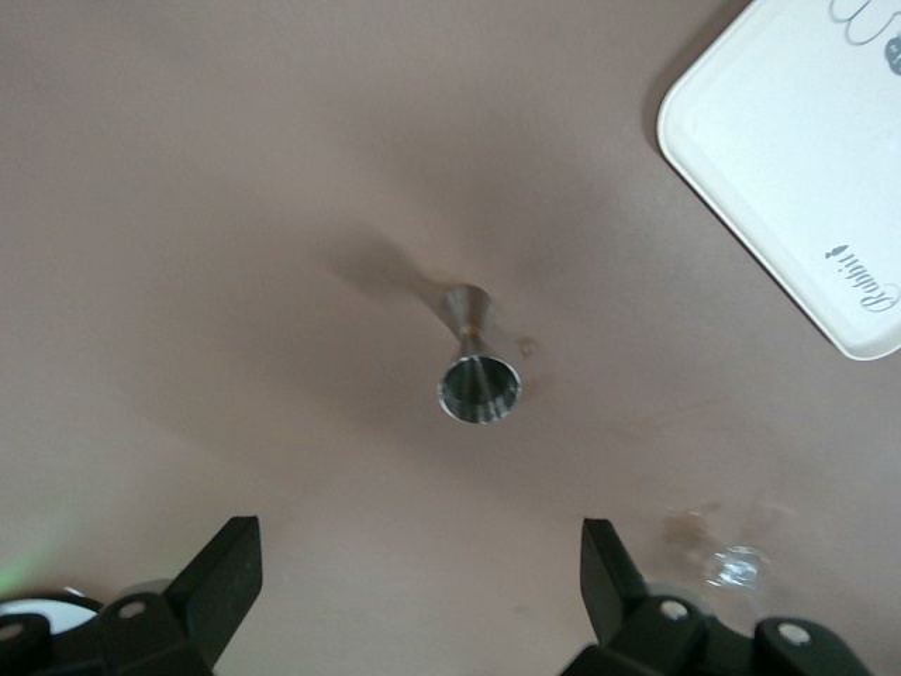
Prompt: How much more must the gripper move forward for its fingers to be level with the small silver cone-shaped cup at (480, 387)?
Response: 166 mm

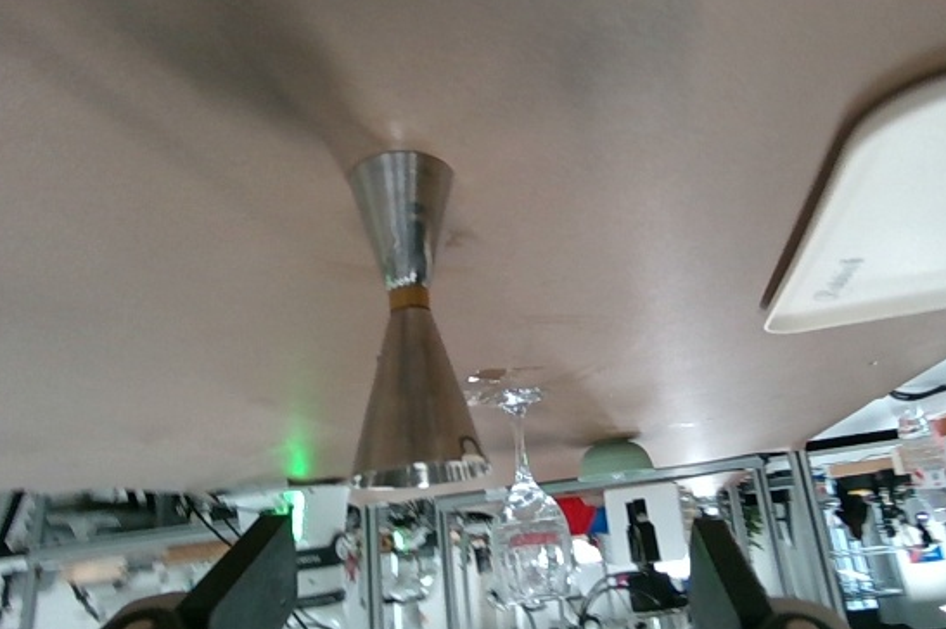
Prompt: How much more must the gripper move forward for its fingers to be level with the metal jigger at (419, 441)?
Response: 44 mm

